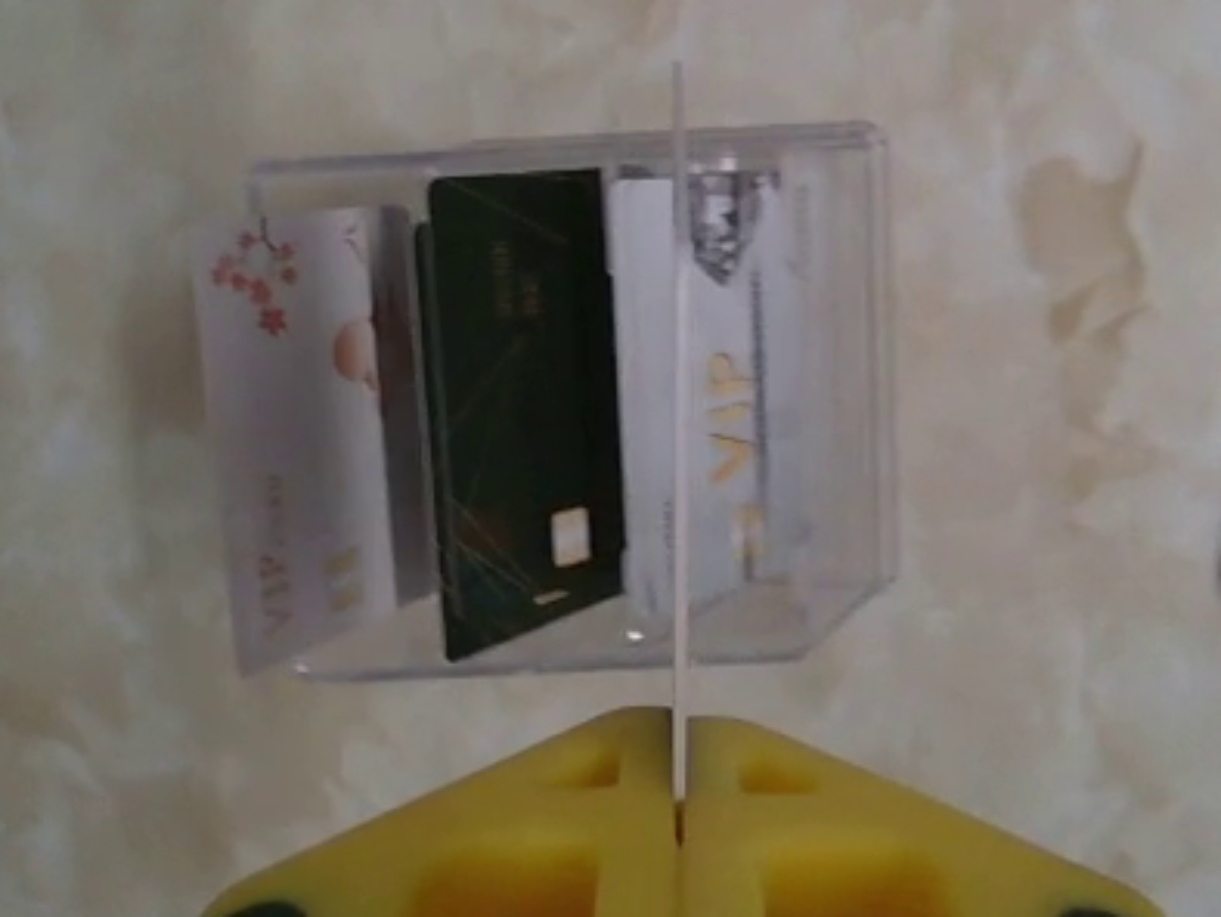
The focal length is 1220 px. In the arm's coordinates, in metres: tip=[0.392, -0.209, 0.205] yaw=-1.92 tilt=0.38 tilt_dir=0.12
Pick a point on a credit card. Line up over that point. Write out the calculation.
Credit card: pixel (512, 246)
Where the gripper would land: (825, 400)
Gap right in the image ≈ -0.058 m
Gap up in the image ≈ 0.034 m
Image right, in the arm's axes = (cos(yaw), sin(yaw)) = (cos(-1.92), sin(-1.92)) = (-0.342, -0.940)
Image up, in the arm's axes = (-sin(yaw), cos(yaw)) = (0.940, -0.342)
Move = gap right × image right + gap up × image up = -0.058 × (-0.342, -0.940) + 0.034 × (0.940, -0.342) = (0.052, 0.043) m
Target = tip + move = (0.392, -0.209) + (0.052, 0.043) = (0.444, -0.166) m
Distance to move = √(0.052² + 0.043²) = 0.067 m
Already lined up (within 0.02 m)? 0.067 ≥ 0.02, so no
